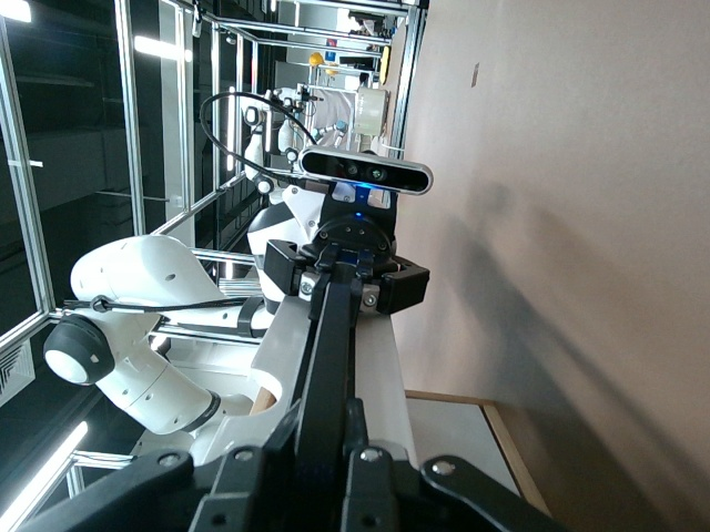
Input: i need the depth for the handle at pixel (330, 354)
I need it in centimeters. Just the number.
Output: 17
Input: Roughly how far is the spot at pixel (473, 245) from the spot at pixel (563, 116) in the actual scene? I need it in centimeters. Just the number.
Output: 21
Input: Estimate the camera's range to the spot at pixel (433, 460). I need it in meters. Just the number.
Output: 0.12
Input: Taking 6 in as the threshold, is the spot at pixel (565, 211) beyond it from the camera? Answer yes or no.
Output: Yes.
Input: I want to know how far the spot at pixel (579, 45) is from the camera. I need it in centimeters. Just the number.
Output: 30
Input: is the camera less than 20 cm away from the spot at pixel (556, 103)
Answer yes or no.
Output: No.
